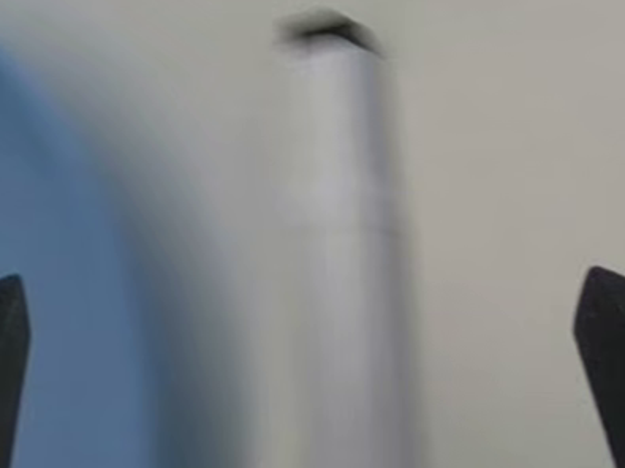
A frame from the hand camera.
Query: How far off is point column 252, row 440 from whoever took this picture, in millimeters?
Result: 194 mm
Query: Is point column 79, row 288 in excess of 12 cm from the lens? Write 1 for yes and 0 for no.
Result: 1
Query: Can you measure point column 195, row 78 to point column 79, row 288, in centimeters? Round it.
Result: 5 cm
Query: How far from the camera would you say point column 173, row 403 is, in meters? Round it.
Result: 0.20 m
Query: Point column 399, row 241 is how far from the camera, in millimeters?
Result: 186 mm
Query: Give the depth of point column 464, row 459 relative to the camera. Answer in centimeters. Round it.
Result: 18 cm
